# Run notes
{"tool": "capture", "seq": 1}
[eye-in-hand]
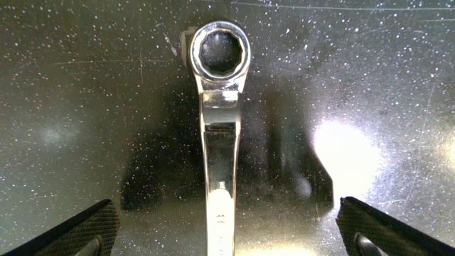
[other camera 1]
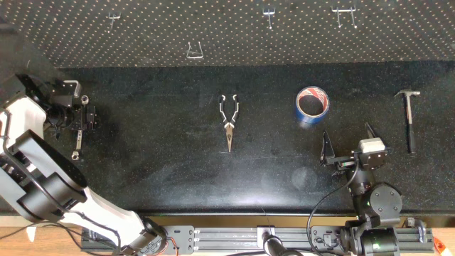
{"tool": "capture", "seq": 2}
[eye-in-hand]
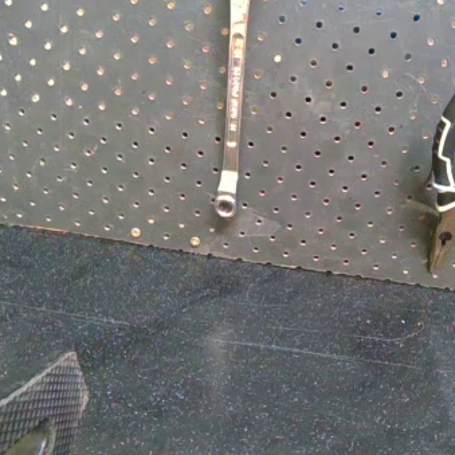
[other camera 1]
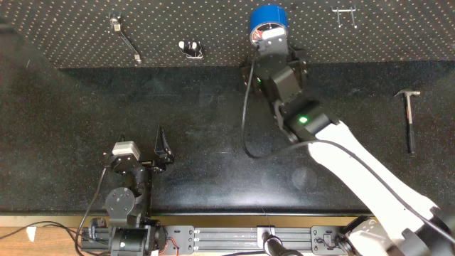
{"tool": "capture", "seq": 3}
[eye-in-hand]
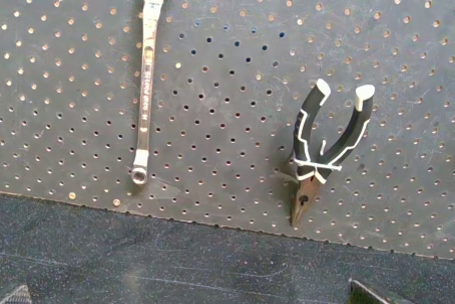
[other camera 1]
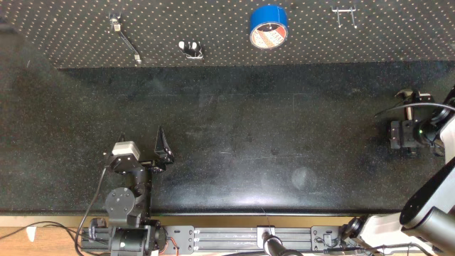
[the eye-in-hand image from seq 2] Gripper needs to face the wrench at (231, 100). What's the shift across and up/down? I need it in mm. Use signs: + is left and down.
(53, -7)
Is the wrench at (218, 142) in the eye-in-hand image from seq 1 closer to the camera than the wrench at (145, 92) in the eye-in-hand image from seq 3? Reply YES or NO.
YES
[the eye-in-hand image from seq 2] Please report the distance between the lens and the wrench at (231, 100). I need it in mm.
317
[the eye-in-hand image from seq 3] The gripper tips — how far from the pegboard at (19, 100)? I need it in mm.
314
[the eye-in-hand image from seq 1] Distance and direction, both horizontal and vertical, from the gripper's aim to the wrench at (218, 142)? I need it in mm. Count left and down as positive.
(2, -30)
